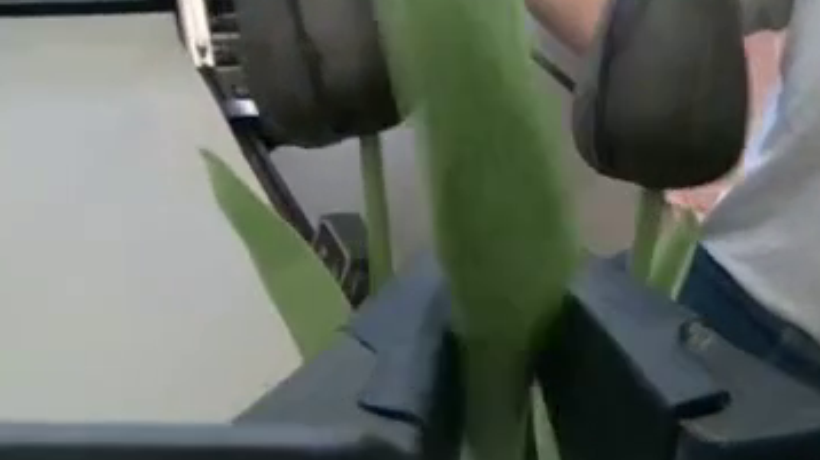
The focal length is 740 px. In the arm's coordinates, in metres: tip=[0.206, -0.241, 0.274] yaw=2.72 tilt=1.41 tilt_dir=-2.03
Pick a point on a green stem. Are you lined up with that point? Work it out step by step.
Green stem: pixel (472, 163)
Where the gripper would land, going straight down: below the picture
Error right in the picture ≈ -0.012 m
Error up in the picture ≈ -0.018 m (as if seen from straight overhead; perspective puts the point's pixel above the landing spot)
Picture right, in the arm's axes = (cos(yaw), sin(yaw)) = (cos(2.72), sin(2.72)) = (-0.912, 0.409)
Picture up, in the arm's axes = (-sin(yaw), cos(yaw)) = (-0.409, -0.912)
Move = error right × picture right + error up × picture up = -0.012 × (-0.912, 0.409) + (-0.018) × (-0.409, -0.912) = (0.018, 0.012) m
New position = tip + move = (0.206, -0.241) + (0.018, 0.012) = (0.224, -0.229) m
Distance to move = √(0.018² + 0.012²) = 0.022 m
Lined up (within 0.02 m)? 0.022 ≥ 0.02, so no
